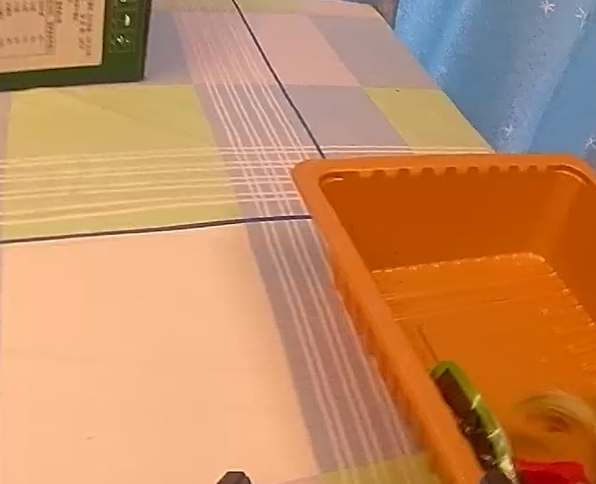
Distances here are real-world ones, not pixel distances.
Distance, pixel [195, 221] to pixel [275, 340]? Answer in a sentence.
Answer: A string stretched from pixel [195, 221] to pixel [275, 340] would measure 4.0 in.
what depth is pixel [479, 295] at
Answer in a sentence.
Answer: From the viewpoint of this photo, pixel [479, 295] is 15.5 in away.
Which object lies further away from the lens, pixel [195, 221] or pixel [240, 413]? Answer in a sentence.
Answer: In this photo, of pixel [195, 221] and pixel [240, 413], the more distant one is pixel [195, 221].
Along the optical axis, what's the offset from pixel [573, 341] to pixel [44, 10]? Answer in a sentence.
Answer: Taking pixel [573, 341] as the reference, pixel [44, 10] is farther away by 2.8 in.
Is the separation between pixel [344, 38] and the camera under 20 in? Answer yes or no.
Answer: No
